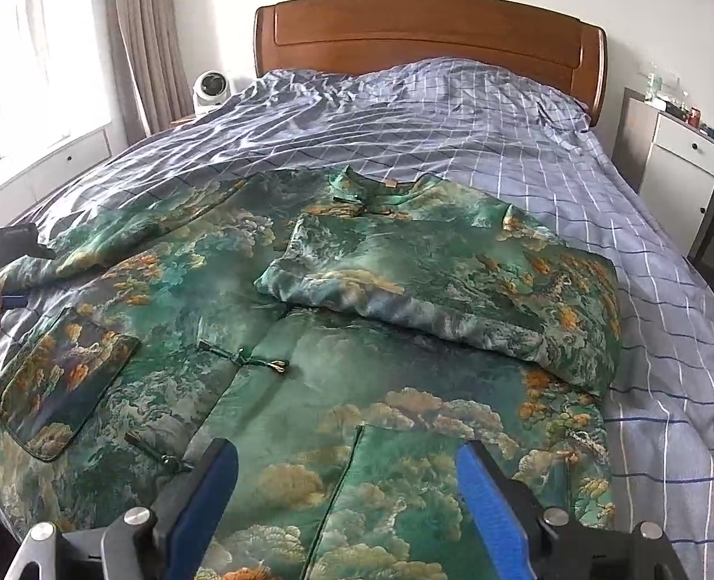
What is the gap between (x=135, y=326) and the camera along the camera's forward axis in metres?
0.28

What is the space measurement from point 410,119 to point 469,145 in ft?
1.17

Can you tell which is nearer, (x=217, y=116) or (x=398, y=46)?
(x=217, y=116)

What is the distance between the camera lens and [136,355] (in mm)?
258

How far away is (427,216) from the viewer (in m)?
0.45

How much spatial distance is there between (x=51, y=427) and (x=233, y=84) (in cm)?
257.9

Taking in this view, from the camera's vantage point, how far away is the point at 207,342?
0.883ft

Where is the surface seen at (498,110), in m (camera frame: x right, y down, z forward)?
(0.549, -0.718, 1.219)

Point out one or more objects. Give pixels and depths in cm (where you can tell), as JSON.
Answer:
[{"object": "small white fan", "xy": [212, 89], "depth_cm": 198.4}, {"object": "wooden headboard", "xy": [429, 36], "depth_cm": 151.5}, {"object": "large green silk jacket", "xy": [294, 362], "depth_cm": 25.4}, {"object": "white desk", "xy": [705, 162]}, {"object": "blue checked cover", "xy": [470, 127], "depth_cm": 105.0}]

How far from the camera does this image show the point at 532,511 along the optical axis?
0.07 meters

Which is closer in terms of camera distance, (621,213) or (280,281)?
(280,281)

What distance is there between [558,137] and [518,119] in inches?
7.44

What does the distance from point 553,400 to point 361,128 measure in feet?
3.02

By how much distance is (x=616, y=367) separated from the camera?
0.25 meters

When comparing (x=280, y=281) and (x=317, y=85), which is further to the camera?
(x=317, y=85)

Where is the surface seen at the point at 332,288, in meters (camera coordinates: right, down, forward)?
(-0.021, -0.002, 0.305)

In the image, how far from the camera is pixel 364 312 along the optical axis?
295 millimetres

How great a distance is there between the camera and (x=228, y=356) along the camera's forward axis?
0.848 ft
